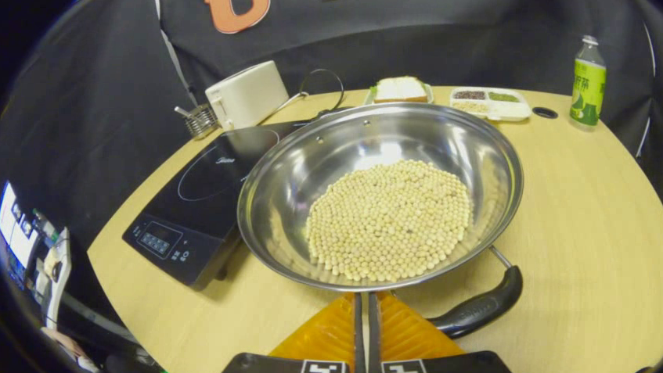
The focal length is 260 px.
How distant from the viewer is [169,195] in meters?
0.373

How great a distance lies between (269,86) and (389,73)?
0.359 meters

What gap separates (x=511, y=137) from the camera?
318 millimetres

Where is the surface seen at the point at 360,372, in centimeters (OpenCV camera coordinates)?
(0.8, 7.5, 6.6)

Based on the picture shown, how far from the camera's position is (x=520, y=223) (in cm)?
20.4

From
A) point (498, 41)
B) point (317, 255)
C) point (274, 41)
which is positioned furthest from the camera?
point (274, 41)

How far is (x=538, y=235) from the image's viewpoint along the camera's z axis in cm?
18.4

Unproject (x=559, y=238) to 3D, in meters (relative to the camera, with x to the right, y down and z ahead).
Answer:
(0.226, 0.057, 0.170)

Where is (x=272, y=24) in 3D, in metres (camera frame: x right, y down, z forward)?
(-0.224, -0.626, 0.677)

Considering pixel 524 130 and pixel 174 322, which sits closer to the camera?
pixel 174 322

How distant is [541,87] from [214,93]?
0.910m

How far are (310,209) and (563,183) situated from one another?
0.321m

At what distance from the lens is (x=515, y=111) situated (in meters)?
0.353

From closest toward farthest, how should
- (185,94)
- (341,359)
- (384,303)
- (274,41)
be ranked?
1. (341,359)
2. (384,303)
3. (274,41)
4. (185,94)

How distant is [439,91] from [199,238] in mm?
598

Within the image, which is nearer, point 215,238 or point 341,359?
point 341,359

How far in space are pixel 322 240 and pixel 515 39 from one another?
760 mm

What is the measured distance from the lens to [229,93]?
53.9 cm

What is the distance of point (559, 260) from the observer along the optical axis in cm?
15.3

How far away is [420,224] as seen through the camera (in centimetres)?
22.7

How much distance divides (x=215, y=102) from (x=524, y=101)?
705mm

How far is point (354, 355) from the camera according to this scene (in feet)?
0.257

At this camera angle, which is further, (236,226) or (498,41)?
(498,41)
